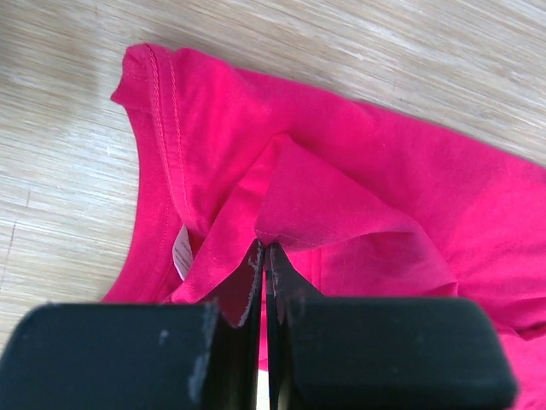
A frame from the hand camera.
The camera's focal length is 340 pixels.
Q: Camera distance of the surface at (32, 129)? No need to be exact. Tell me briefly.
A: 0.17 m or so.
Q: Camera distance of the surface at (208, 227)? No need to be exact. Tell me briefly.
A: 0.18 m or so.
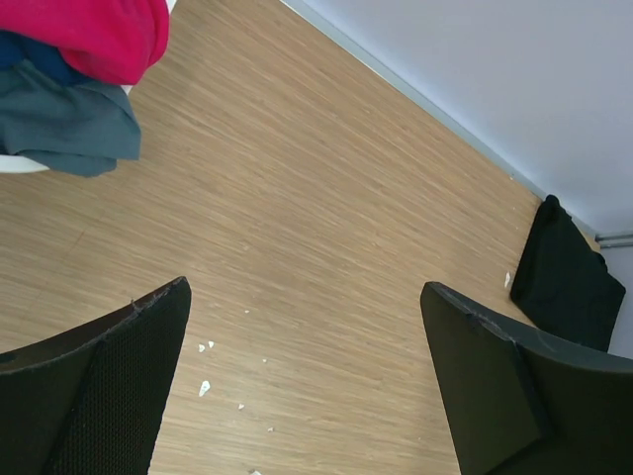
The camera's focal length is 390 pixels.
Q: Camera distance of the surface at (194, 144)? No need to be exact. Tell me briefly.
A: 0.43 m or so.
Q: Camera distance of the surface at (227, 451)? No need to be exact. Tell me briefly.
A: 0.41 m or so.
